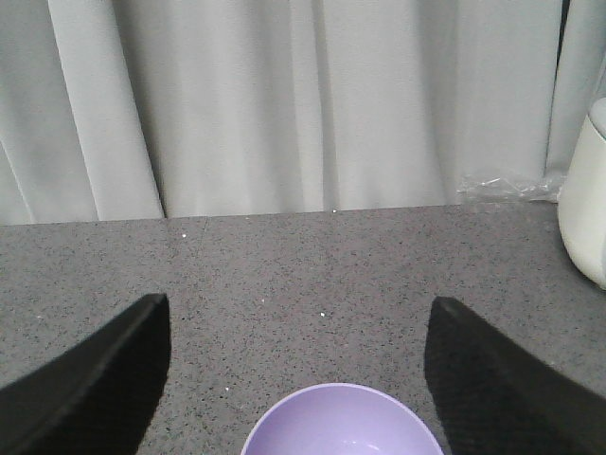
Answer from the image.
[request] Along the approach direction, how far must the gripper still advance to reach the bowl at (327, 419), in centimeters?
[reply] About 17.4 centimeters, forward only.
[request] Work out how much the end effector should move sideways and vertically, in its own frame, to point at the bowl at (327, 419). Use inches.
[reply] It's 0.8 inches right and 8.0 inches down.
